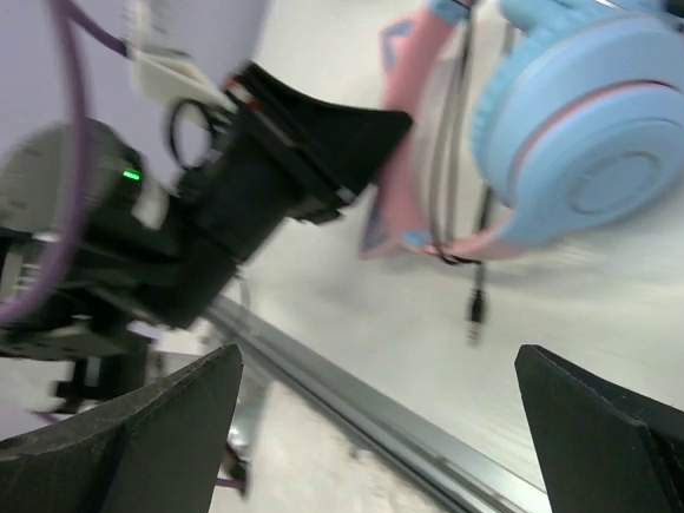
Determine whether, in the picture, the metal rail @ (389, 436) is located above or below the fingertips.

Below

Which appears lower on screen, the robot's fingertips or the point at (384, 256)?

The robot's fingertips

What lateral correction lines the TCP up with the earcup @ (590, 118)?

Right by 7.1cm

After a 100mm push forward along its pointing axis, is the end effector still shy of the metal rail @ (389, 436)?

No

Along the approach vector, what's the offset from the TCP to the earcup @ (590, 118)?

6.0cm

